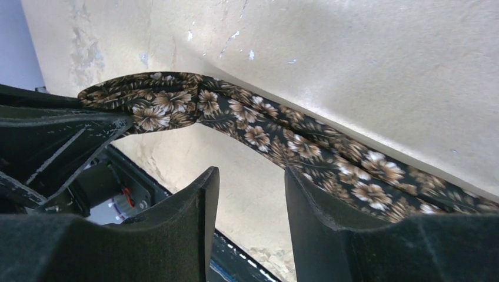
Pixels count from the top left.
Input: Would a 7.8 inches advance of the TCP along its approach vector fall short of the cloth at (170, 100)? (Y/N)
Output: N.
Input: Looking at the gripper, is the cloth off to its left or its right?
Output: Left.
